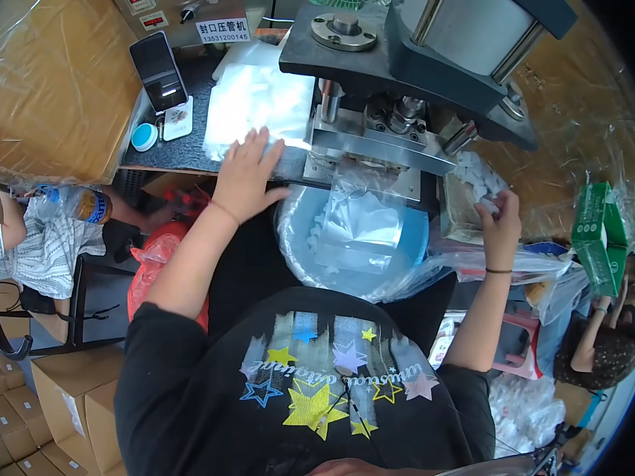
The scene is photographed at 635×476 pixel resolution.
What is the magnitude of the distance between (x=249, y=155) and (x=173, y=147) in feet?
0.583

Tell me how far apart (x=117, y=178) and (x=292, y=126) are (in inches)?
37.12

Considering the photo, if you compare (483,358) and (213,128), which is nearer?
(483,358)

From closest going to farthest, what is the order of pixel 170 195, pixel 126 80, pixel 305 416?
pixel 305 416 → pixel 126 80 → pixel 170 195

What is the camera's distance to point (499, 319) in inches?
12.71

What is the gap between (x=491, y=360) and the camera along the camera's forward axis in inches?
12.54

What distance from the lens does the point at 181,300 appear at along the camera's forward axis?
0.327 meters

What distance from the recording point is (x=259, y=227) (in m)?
0.725

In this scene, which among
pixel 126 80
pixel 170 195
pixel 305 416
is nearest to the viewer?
pixel 305 416

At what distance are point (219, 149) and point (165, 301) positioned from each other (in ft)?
0.940

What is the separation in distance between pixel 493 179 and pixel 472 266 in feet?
0.596

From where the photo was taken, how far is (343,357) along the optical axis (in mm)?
335

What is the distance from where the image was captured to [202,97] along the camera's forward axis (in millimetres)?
423

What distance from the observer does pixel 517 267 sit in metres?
0.388

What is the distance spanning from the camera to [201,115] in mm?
418

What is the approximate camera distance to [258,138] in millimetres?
406

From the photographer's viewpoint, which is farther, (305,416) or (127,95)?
(127,95)

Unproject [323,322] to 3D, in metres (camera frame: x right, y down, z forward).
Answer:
(0.011, 0.137, 0.384)

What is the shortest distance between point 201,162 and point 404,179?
14.90 inches

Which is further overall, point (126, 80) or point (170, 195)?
point (170, 195)

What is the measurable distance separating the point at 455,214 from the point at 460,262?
10.4cm

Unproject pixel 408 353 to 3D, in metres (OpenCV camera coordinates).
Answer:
(0.148, 0.179, 0.337)

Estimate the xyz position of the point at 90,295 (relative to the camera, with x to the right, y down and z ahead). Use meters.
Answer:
(-1.235, 0.323, 0.892)
